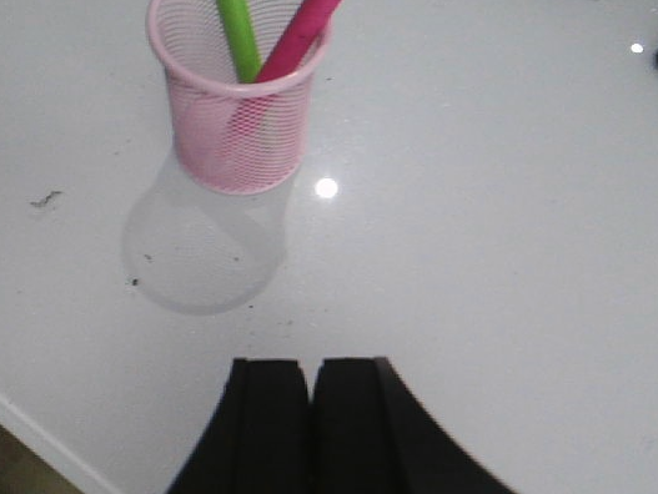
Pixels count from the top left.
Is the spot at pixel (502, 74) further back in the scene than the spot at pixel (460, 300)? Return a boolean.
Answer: true
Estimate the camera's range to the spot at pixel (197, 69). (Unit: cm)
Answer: 34.7 cm
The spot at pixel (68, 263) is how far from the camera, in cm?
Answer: 33.2 cm
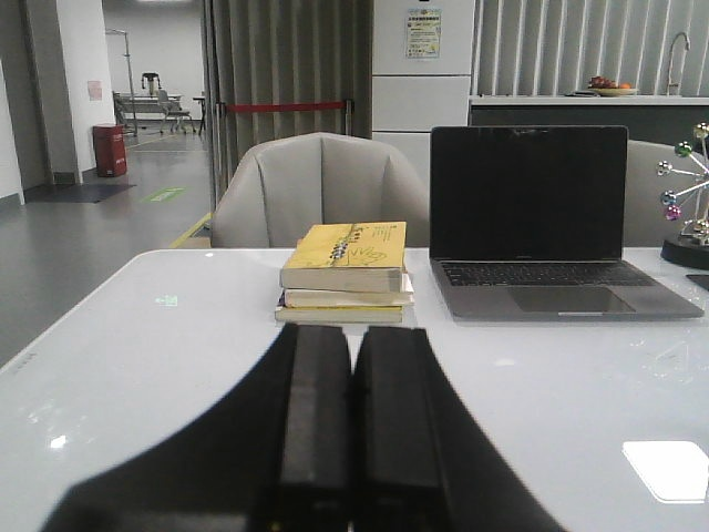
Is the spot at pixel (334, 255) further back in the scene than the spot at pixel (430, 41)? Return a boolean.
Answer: false
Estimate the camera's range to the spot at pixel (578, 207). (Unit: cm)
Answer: 83.4 cm
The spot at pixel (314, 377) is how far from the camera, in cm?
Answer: 9.7 cm
